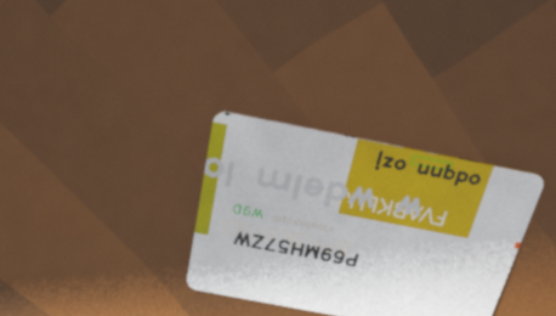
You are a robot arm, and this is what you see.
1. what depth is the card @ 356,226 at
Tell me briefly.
The card @ 356,226 sits about 16.7 cm away.
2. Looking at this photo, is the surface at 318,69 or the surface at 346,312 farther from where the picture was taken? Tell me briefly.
I'd go with the surface at 346,312.
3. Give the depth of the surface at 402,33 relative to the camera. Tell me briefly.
I'd say 14.6 cm.
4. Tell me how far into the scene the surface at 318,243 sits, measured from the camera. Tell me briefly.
17.0 cm, roughly.
